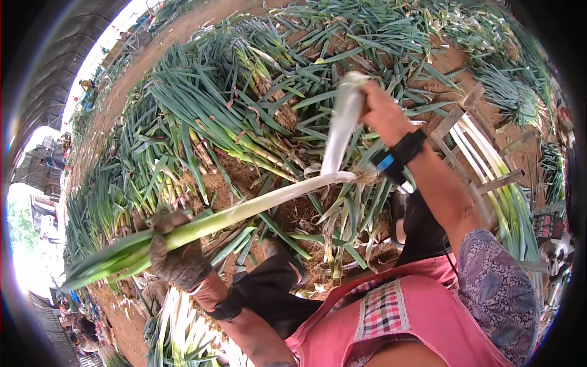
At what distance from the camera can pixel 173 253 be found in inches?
8.67

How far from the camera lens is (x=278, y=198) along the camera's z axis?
304 millimetres

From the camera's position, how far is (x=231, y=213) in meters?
0.258

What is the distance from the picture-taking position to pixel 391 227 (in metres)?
0.656

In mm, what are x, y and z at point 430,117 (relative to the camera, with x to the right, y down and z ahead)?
(655, -359, 685)

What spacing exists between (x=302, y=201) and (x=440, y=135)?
591 millimetres

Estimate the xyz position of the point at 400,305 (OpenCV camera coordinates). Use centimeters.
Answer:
(13.9, 15.2, 18.6)

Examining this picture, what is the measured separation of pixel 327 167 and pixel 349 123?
0.092 m

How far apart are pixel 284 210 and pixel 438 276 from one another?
59.0 centimetres

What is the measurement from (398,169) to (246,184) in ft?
2.198

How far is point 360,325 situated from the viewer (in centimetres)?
19.6

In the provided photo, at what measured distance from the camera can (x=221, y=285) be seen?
10.13 inches

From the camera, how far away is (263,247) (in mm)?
725

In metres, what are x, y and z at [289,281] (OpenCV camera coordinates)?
(-0.019, 0.275, 0.526)

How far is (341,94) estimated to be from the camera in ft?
1.017

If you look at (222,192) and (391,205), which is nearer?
(391,205)

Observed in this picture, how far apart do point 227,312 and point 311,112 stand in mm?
835

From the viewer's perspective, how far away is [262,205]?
28.6 centimetres

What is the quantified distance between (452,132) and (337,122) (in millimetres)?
507
